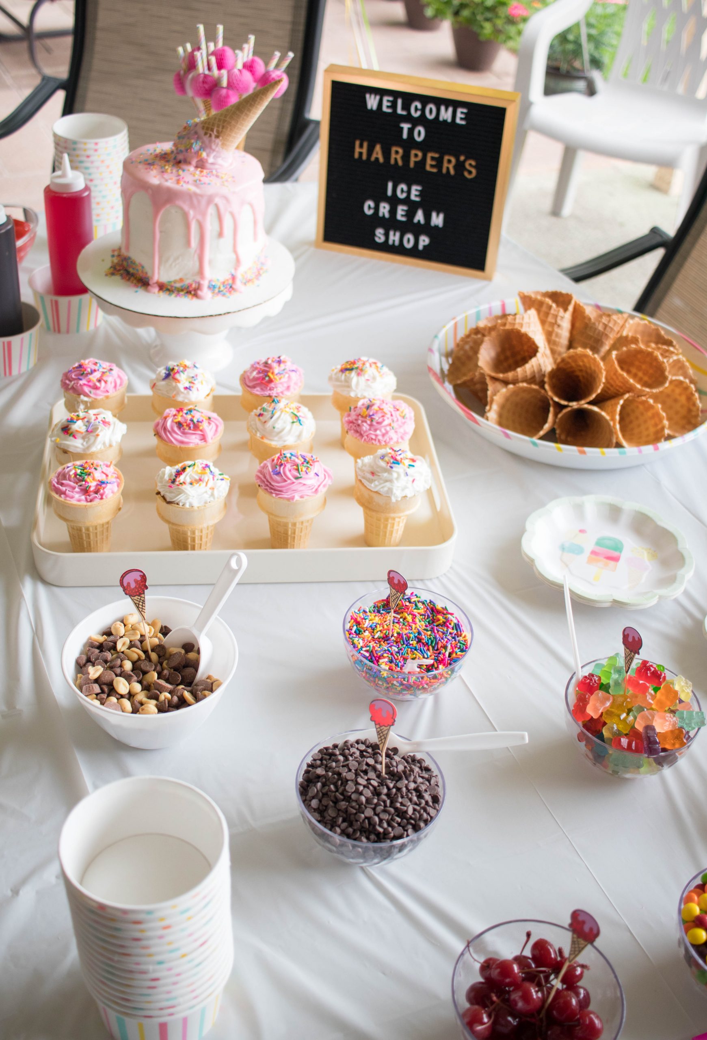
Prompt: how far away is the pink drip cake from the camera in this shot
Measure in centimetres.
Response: 130 cm

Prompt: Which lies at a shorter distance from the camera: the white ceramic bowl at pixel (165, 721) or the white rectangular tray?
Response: The white ceramic bowl

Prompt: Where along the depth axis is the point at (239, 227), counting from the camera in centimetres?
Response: 133 cm

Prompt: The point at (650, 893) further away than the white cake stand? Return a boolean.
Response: False

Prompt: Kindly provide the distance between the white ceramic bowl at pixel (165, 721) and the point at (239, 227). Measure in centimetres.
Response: 56 cm

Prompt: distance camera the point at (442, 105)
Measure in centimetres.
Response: 155 cm

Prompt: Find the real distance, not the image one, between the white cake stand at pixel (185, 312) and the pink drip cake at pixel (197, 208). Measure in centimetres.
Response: 10 cm

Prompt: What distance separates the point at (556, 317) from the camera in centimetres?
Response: 141 cm

